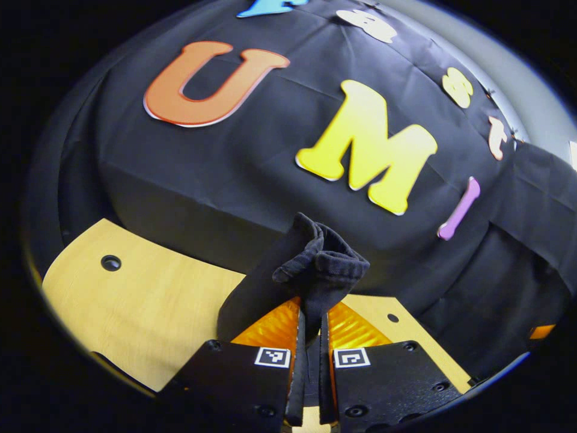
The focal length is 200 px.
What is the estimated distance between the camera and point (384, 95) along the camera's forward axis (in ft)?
1.003

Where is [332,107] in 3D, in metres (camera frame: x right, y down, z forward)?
(0.075, -0.240, 0.309)

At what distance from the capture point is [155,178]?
0.308 m

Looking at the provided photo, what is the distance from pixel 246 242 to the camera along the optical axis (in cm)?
39.0

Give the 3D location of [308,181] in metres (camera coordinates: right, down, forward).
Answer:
(0.035, -0.074, 0.351)

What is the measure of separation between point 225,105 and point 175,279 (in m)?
0.389

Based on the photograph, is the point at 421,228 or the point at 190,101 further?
the point at 421,228

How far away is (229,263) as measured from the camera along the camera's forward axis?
0.418m

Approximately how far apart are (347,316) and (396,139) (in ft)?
1.346

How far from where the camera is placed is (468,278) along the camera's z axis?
480 millimetres

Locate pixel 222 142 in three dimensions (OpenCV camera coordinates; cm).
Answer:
(-12.3, -15.1, 31.2)

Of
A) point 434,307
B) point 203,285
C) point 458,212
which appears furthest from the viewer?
point 434,307

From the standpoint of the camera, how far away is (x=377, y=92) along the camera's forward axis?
30.0 cm

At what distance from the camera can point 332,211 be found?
38.0 centimetres

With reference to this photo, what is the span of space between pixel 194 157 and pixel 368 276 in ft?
1.876

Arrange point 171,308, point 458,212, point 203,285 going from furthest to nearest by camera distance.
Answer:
point 458,212
point 203,285
point 171,308

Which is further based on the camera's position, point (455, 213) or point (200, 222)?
point (455, 213)

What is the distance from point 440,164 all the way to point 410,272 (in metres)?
0.407

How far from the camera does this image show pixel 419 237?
47.4 cm

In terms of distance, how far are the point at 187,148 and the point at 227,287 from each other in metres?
0.330

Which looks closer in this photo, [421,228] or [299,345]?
[299,345]

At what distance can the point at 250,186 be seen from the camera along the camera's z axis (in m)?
0.344

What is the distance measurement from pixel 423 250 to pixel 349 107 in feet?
1.689
